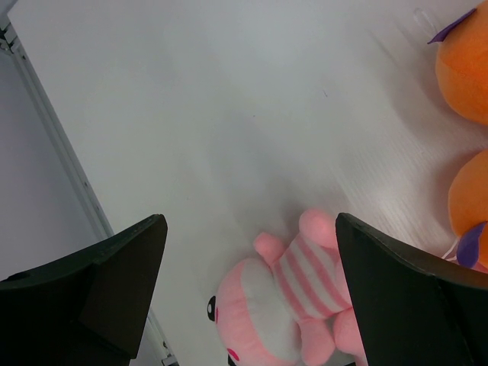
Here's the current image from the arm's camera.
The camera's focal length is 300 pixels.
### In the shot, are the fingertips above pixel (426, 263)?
yes

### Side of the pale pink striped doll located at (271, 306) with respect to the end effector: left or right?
right

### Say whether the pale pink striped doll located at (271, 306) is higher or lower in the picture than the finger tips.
lower

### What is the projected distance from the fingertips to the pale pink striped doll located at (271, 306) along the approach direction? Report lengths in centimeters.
1.1

